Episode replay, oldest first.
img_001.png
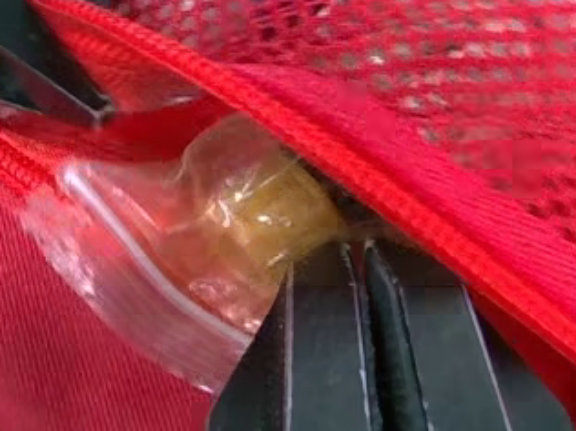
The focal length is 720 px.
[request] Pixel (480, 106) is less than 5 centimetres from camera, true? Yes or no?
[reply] no
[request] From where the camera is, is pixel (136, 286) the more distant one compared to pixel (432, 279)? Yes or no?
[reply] yes
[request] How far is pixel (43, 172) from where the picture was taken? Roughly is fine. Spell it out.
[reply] eleven centimetres
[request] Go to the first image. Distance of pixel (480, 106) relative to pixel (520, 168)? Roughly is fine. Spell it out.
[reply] one centimetre
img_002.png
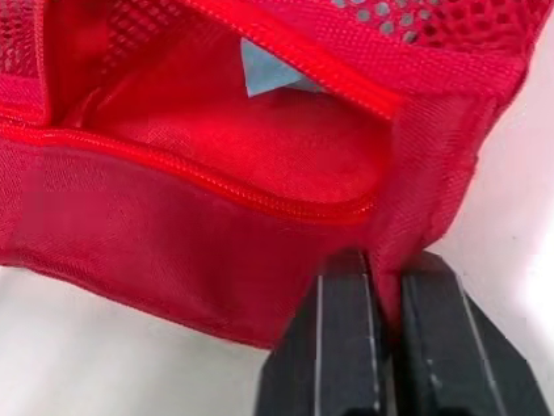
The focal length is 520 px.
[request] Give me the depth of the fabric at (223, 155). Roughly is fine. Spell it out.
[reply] thirteen centimetres
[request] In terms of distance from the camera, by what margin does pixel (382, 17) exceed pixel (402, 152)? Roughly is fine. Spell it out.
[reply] two centimetres
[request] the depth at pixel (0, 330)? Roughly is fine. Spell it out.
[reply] thirteen centimetres
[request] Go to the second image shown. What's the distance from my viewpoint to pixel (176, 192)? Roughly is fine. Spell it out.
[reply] twelve centimetres
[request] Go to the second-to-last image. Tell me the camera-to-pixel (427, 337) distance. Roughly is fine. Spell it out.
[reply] seven centimetres
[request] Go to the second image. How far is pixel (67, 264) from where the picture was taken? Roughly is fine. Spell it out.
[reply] eleven centimetres
